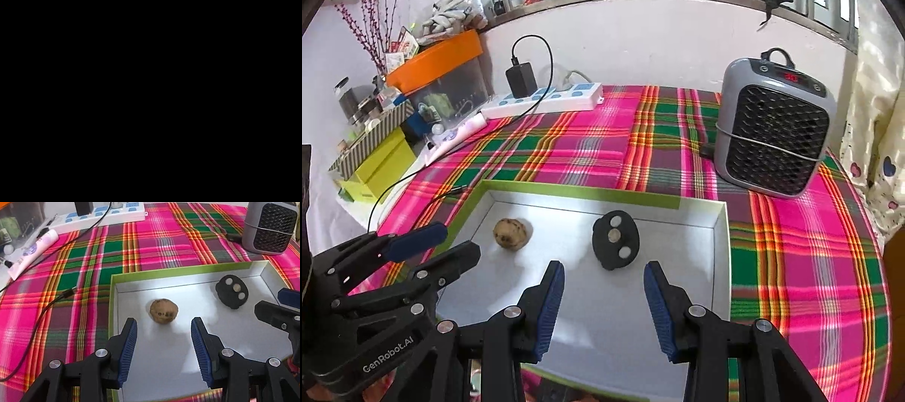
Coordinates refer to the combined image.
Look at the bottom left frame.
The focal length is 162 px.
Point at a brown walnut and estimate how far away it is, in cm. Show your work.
Position in the image: (164, 311)
Edges: (150, 307), (176, 316)
Span in pixels = √((176 - 150)² + (316 - 307)²) = 28 px
Physical span ≈ 3.1 cm
Distance from the camera = focal length × physical span / span in pixels = 162 × 3.1 / 28 = 17.9 cm
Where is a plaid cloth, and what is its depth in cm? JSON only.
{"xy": [159, 239], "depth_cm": 30.5}
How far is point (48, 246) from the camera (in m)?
0.29
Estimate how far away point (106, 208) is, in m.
0.36
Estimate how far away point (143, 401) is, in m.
0.12
